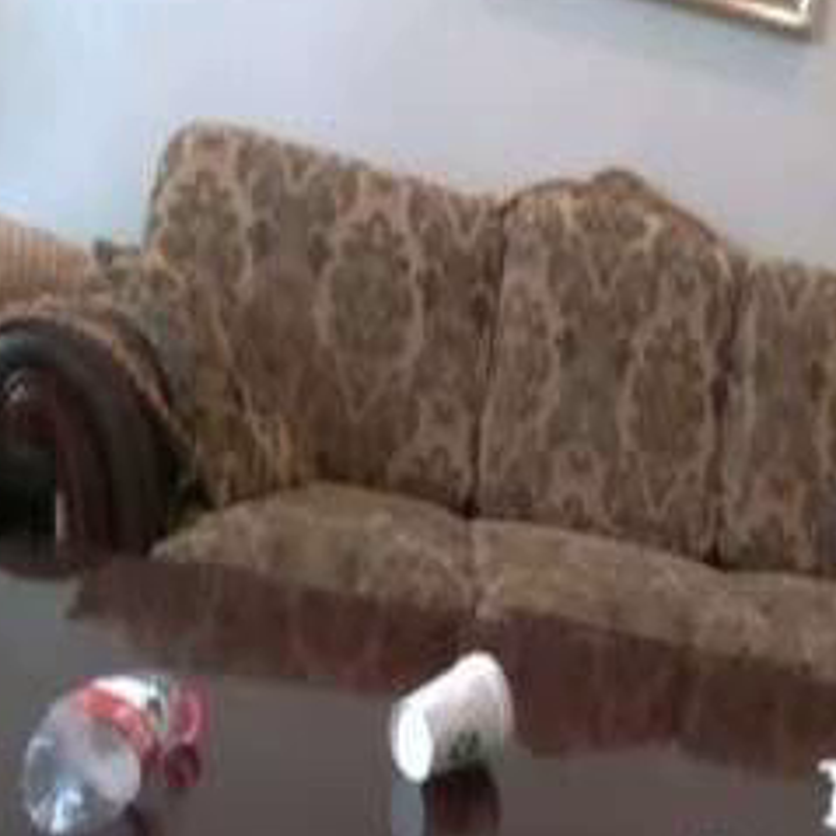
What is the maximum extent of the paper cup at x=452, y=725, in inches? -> I make the paper cup at x=452, y=725 about 4 inches.
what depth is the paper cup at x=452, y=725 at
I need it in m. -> Its depth is about 1.01 meters.
